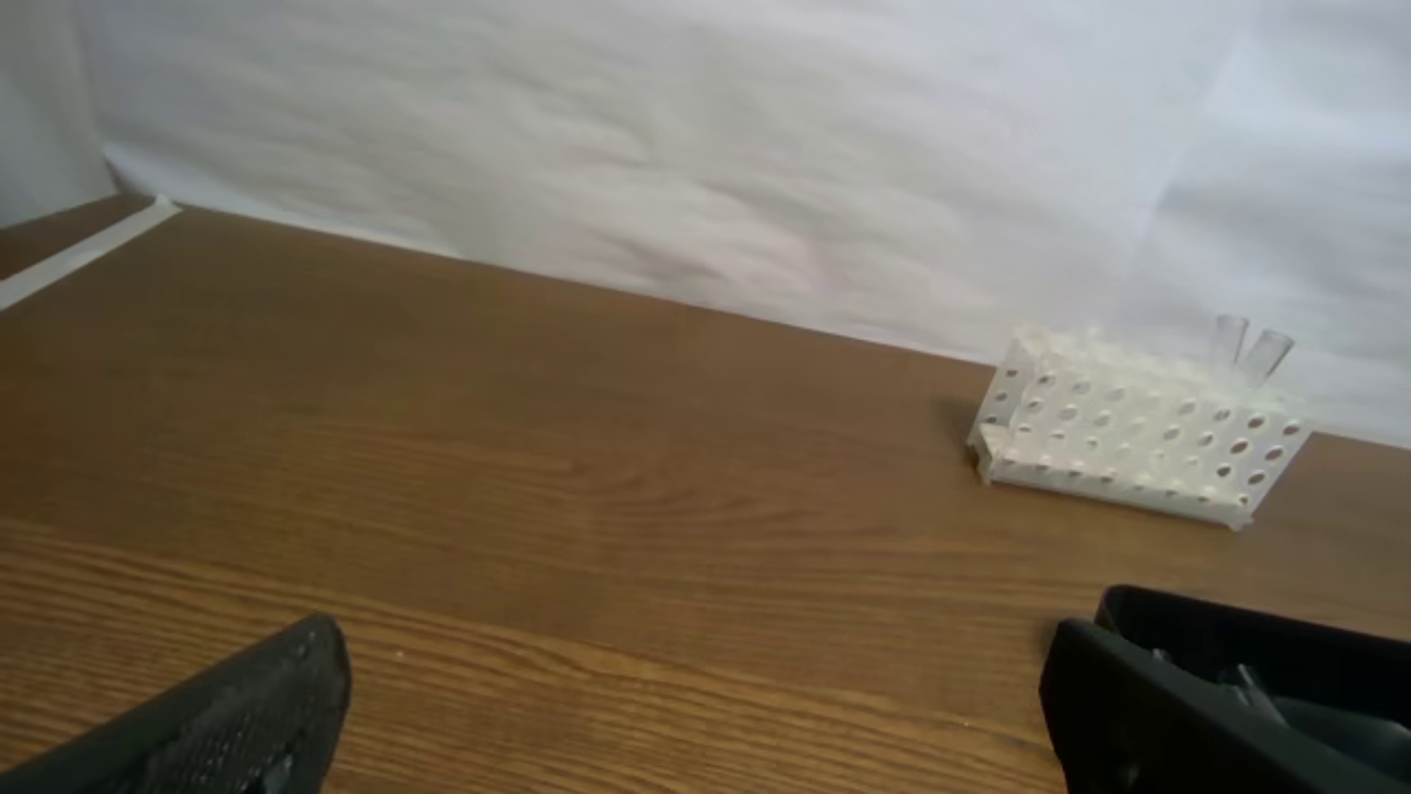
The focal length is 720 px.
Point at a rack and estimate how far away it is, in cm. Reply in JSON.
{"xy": [1136, 420], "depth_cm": 44.9}
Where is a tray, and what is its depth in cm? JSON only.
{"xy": [1323, 647], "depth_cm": 33.5}
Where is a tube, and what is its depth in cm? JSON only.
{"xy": [1266, 353], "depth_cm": 59.3}
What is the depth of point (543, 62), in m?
0.546
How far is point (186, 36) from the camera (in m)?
0.568
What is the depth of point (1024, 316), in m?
0.612
